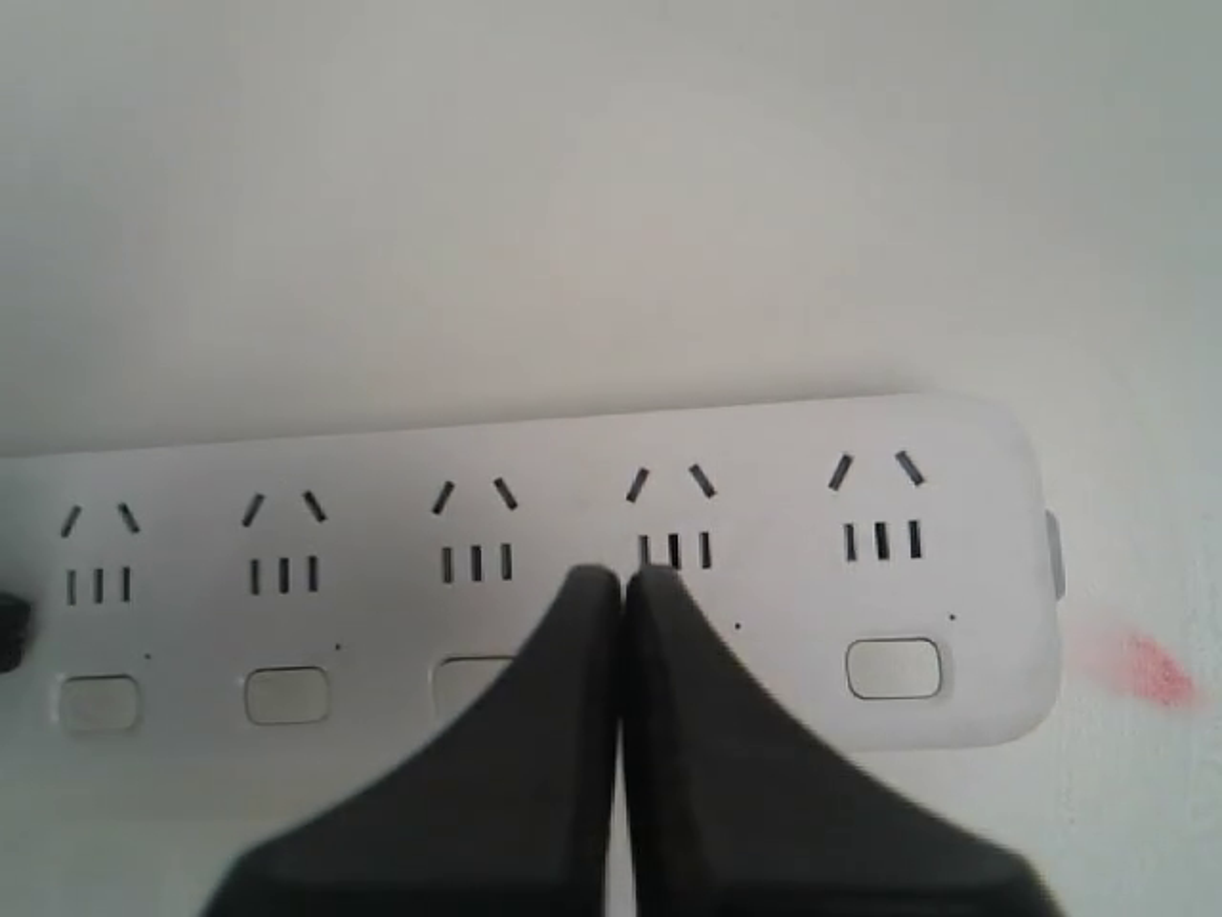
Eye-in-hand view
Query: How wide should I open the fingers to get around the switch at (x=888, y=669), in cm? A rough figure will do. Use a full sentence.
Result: A gripper closing on the switch at (x=888, y=669) needs an opening of about 1 centimetre.
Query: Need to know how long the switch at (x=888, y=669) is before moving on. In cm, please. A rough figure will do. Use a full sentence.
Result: Judging from the image, the switch at (x=888, y=669) is about 2 centimetres long.
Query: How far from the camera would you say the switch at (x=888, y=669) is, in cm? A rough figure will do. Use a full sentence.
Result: Looking through the camera, the switch at (x=888, y=669) is about 19 centimetres away.
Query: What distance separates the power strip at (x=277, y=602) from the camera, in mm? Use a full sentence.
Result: The depth of the power strip at (x=277, y=602) is 205 millimetres.
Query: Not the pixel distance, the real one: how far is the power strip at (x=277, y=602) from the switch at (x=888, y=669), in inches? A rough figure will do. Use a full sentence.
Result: Measured in 3D, the distance from the power strip at (x=277, y=602) to the switch at (x=888, y=669) is 5 inches.
